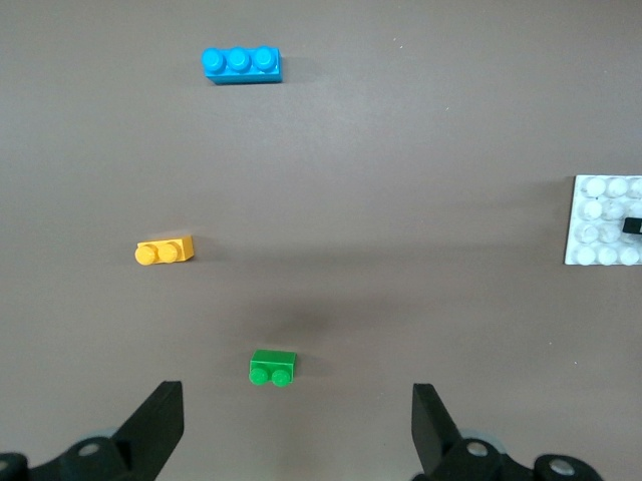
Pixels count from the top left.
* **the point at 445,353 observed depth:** 0.60 metres
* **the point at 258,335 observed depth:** 0.59 metres
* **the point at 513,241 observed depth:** 0.56 metres
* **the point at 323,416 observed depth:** 0.62 metres
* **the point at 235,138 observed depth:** 0.54 metres
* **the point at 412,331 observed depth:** 0.59 metres
